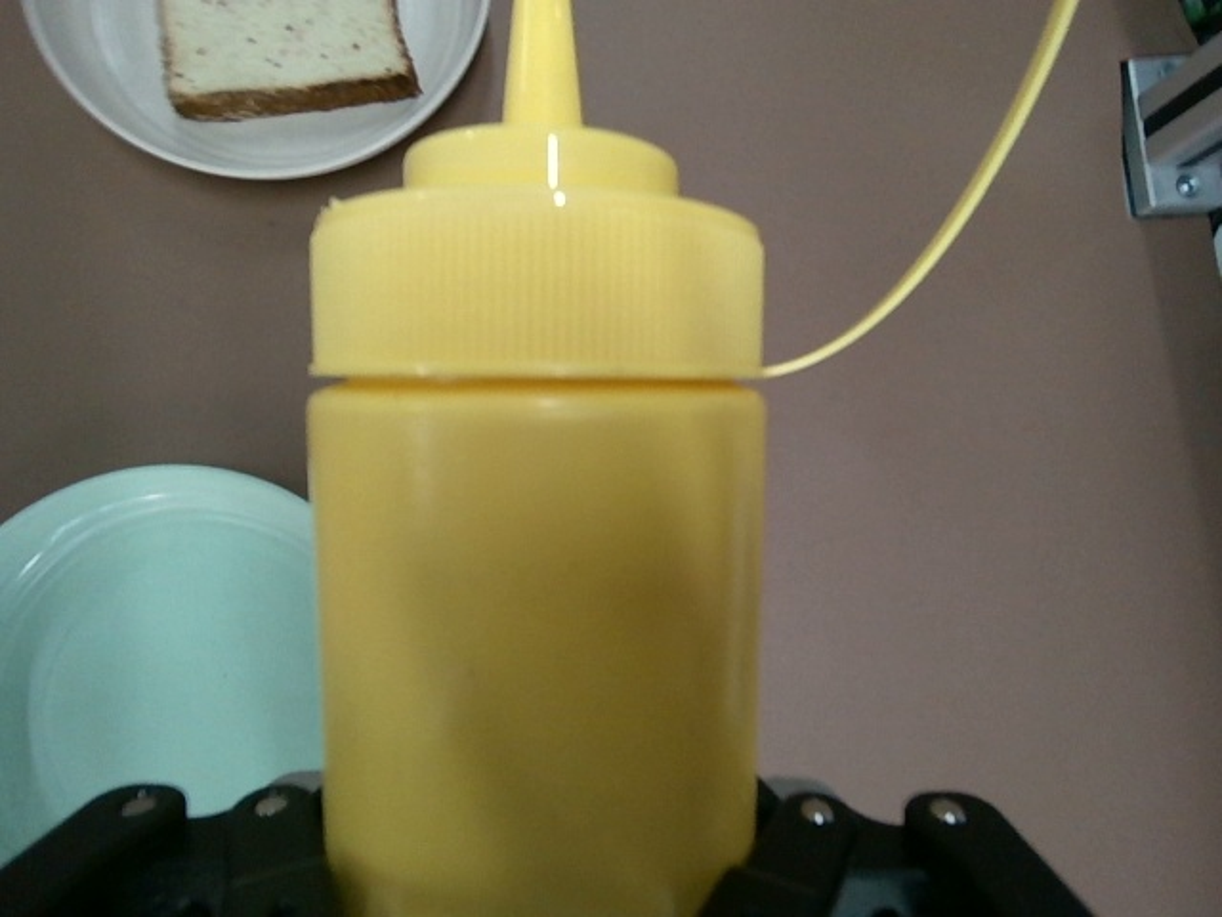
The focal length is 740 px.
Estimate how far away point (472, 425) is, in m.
0.078
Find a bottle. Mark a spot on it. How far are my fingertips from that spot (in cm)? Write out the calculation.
Where the fingertips would meet: at (567, 730), depth ≈ 16.4 cm
Bottle: at (537, 434), depth ≈ 7.8 cm
Forward = object depth - fingertip depth = 7.8 - 16.4 = -8.6 cm
Right of the fingertips ≈ 0.3 cm
Down from the fingertips ≈ -6.3 cm
Distance = sqrt(forward^2 + right^2 + down^2) = sqrt((-8.6)^2 + 0.3^2 + (-6.3)^2) = 10.7 cm
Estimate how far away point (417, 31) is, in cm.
33.9
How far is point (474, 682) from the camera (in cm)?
8.1
